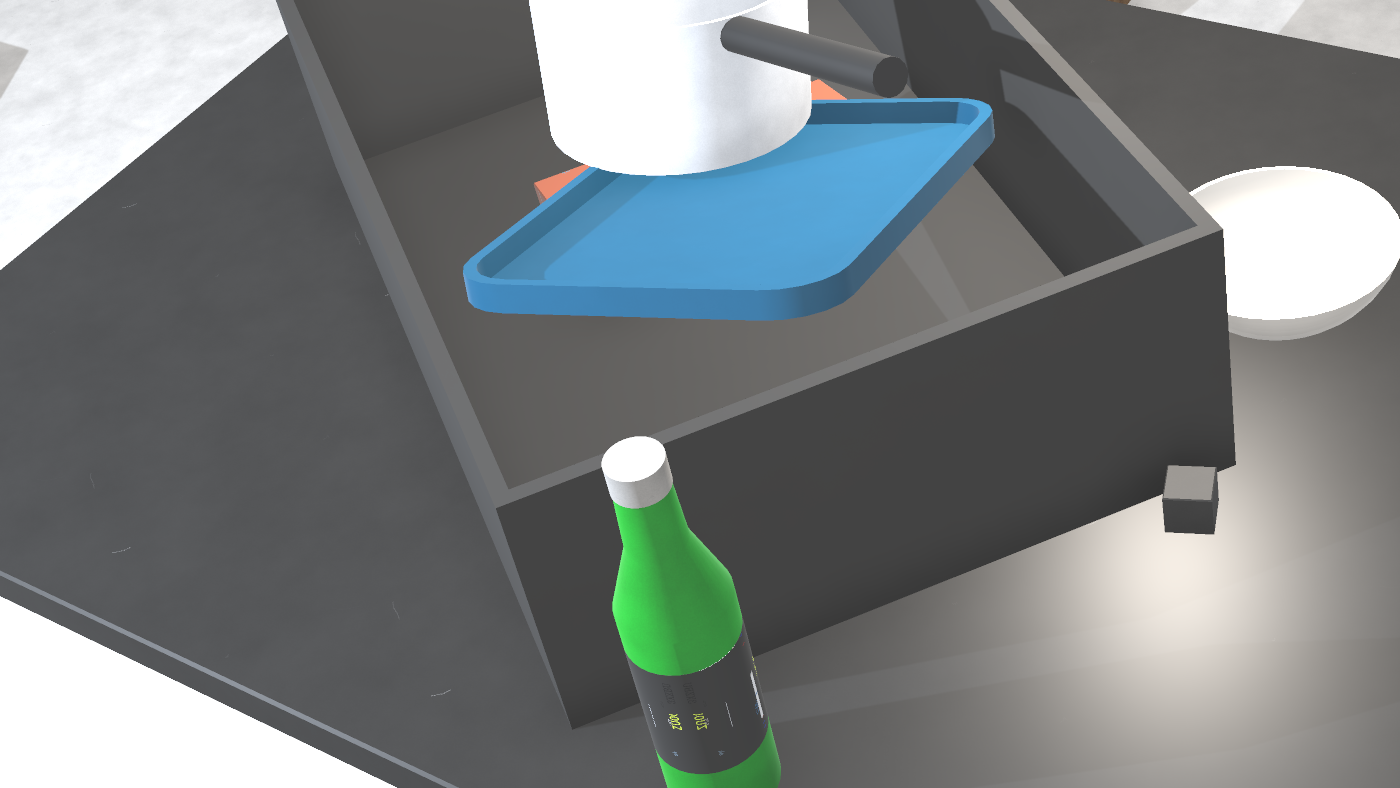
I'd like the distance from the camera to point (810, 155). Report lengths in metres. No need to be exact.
Seen from the camera, point (810, 155) lies at a depth of 1.4 m.

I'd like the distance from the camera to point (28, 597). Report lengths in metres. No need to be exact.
Seen from the camera, point (28, 597) lies at a depth of 1.5 m.

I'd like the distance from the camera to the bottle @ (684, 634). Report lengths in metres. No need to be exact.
Seen from the camera, the bottle @ (684, 634) lies at a depth of 1.1 m.

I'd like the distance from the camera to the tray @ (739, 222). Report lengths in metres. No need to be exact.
Seen from the camera, the tray @ (739, 222) lies at a depth of 1.3 m.

